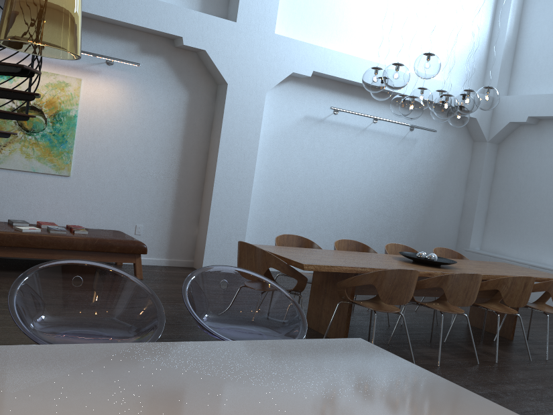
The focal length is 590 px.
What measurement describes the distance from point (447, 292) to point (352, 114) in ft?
15.4

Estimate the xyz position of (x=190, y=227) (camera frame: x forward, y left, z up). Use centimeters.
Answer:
(818, 120, -28)

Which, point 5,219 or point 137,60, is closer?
point 5,219

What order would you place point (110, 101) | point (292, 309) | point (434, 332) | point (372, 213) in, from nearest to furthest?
point (292, 309), point (434, 332), point (110, 101), point (372, 213)

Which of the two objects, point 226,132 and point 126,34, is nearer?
point 126,34

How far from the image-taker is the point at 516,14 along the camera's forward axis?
10.7 metres

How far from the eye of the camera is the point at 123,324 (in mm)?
2166

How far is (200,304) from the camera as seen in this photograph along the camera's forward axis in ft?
7.99

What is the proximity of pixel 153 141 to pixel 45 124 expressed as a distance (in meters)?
1.37

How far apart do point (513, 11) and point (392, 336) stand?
24.3 ft

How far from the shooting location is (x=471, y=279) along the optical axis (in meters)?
5.30

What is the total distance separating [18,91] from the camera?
17.1ft

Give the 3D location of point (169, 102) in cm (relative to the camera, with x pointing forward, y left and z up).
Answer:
(781, 141, 139)

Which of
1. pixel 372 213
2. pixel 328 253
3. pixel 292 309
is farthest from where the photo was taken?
pixel 372 213

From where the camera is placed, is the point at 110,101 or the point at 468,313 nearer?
the point at 110,101

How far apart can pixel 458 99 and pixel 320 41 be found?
361 centimetres

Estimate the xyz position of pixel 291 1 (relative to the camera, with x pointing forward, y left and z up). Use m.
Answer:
(8.60, -0.22, 2.96)

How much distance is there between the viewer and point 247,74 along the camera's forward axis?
8.03 metres

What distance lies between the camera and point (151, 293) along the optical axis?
2190 mm

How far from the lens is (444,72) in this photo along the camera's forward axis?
33.9 ft

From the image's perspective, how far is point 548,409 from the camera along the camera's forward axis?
14.8 feet

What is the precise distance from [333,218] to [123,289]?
7.40m

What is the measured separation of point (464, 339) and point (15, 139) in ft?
18.1
